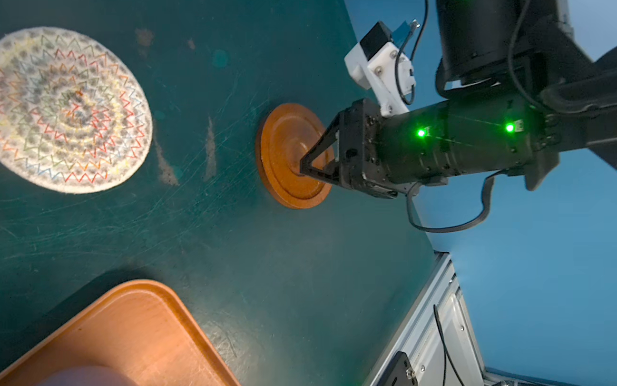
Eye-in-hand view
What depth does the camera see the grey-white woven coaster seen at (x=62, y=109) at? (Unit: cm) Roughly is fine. 22 cm
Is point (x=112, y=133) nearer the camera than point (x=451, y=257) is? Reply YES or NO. YES
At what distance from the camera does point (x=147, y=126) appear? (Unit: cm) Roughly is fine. 25 cm
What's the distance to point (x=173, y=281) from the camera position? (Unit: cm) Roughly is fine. 26 cm
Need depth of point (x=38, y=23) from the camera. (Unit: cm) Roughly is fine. 22 cm
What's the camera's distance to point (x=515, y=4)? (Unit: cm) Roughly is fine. 21 cm
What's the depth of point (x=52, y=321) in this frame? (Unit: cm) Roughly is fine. 20 cm
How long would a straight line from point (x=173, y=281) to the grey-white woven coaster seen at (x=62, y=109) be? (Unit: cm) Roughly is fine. 14 cm
